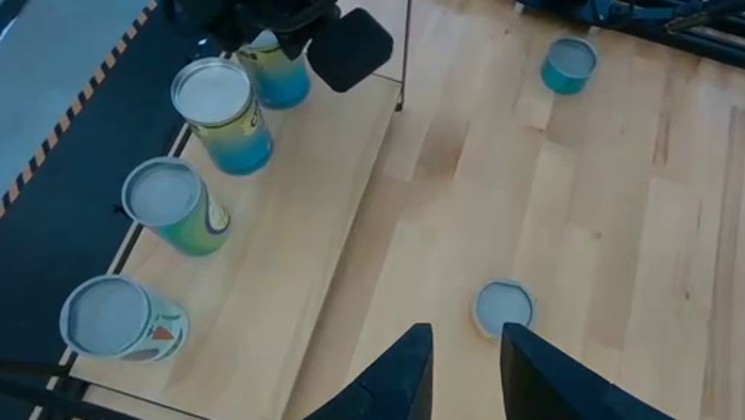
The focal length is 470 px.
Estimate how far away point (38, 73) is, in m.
1.515
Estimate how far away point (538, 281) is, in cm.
53.3
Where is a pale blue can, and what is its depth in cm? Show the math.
Position in the image: (572, 58)
Edge pixels: (555, 92), (582, 39)
Span in the image = √((582 − 555)² + (92 − 39)²) = 59 px
Real span ≈ 7.3 cm
Distance from the camera = focal length × real span / span in the image = 470 × 7.3 / 59 = 58.2 cm
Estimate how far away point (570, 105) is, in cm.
60.7
